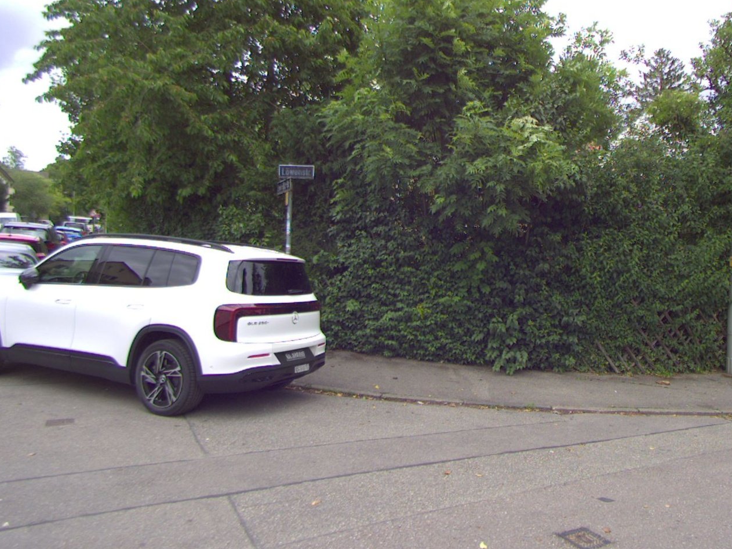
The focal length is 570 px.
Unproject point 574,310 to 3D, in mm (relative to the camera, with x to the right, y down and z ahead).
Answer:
(2987, 498, 7939)

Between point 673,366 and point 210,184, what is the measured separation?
9173 millimetres

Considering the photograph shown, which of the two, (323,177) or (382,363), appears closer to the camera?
(382,363)

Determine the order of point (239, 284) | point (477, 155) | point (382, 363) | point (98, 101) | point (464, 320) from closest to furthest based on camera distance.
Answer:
point (239, 284)
point (477, 155)
point (382, 363)
point (464, 320)
point (98, 101)

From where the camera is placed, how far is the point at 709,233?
26.3 feet

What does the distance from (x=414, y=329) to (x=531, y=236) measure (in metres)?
2.21

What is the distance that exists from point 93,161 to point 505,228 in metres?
9.54

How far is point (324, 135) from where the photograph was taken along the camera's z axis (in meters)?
9.58

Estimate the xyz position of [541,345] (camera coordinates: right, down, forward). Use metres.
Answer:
(2.59, 1.00, 8.18)

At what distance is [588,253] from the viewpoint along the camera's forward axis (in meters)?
8.01

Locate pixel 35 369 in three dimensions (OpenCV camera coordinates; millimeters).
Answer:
(-3726, 1033, 6928)

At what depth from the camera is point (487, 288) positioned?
8240 mm

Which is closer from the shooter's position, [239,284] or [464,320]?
[239,284]

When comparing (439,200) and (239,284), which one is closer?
(239,284)

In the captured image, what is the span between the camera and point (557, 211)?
8375mm

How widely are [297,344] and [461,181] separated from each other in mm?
3134

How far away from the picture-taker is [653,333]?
27.7 feet

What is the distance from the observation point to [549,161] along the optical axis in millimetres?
6614

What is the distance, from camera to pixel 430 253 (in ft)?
28.1

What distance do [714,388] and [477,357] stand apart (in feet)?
10.3

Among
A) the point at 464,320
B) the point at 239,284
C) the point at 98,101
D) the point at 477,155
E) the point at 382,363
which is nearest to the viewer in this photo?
the point at 239,284

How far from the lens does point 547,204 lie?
8.09m

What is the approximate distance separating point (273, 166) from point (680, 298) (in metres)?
6.57
